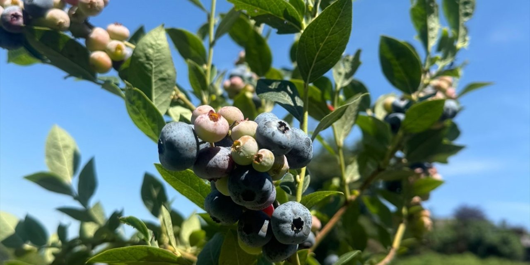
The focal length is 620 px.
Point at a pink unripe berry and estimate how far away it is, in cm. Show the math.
Location: (211, 126)
Edges: (193, 123), (228, 130)
Apparent size = √((228 − 193)² + (130 − 123)²) = 36 px
Real size ≈ 1.1 cm
Depth = focal length × real size / apparent size = 620 × 1.1 / 36 = 18.9 cm
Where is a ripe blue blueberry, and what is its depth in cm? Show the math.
Location: (177, 146)
Edges: (177, 170), (178, 122)
Apparent size = √((178 − 177)² + (170 − 122)²) = 48 px
Real size ≈ 1.5 cm
Depth = focal length × real size / apparent size = 620 × 1.5 / 48 = 19.4 cm
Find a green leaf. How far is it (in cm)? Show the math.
Location: (153, 68)
Edges: (149, 32), (161, 113)
Apparent size = √((161 − 149)² + (113 − 32)²) = 82 px
Real size ≈ 3.4 cm
Depth = focal length × real size / apparent size = 620 × 3.4 / 82 = 25.7 cm
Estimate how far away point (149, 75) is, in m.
0.263
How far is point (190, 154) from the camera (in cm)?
19.7
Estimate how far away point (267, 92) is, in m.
0.257
